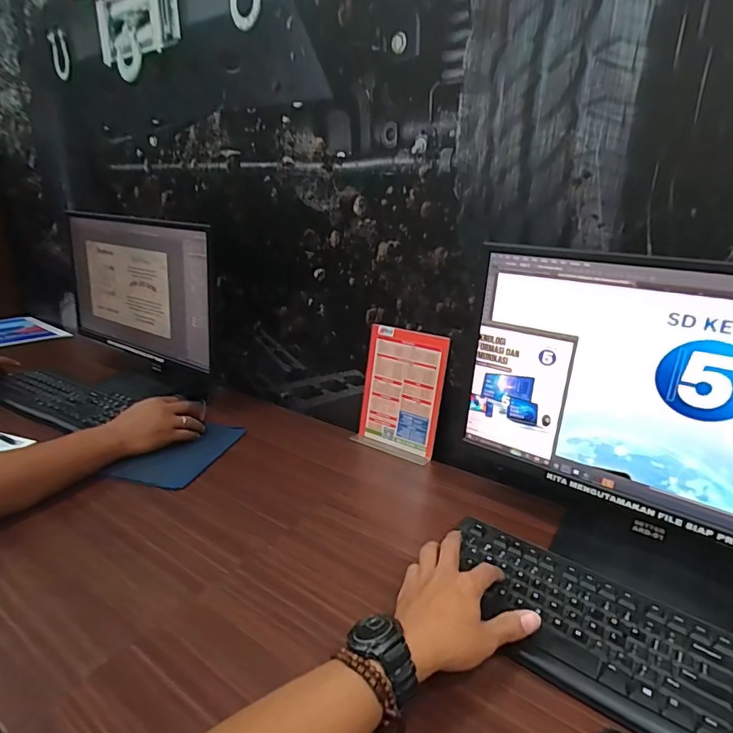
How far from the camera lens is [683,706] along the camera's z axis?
15.01 inches

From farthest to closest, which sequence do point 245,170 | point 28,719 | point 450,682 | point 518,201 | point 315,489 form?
point 245,170 > point 315,489 > point 518,201 > point 450,682 > point 28,719

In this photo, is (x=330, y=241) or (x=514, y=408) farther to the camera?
(x=330, y=241)

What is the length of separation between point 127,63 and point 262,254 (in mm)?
605

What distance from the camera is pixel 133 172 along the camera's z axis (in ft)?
3.872

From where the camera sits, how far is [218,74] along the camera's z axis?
3.031 ft

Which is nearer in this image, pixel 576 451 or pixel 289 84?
pixel 576 451

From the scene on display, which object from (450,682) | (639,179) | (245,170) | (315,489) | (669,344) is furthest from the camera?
(245,170)

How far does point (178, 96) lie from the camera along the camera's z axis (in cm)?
98.9

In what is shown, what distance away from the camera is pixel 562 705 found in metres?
0.396

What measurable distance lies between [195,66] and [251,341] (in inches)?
22.72

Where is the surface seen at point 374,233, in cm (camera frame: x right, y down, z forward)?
(1.3, -22.8, 79.7)

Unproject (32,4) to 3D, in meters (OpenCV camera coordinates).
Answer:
(-0.886, -0.960, 1.233)

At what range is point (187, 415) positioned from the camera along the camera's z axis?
0.799 m

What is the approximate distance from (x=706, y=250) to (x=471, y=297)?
29.9cm

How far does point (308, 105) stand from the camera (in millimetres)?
815

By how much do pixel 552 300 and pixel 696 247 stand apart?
17.9 cm

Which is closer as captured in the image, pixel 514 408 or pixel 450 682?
pixel 450 682

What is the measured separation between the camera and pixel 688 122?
20.99 inches

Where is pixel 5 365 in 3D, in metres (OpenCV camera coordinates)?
(-0.766, -0.002, 0.986)

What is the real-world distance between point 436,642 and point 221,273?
847 millimetres

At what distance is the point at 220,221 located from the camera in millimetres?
1000

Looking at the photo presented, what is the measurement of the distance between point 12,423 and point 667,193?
117.4cm
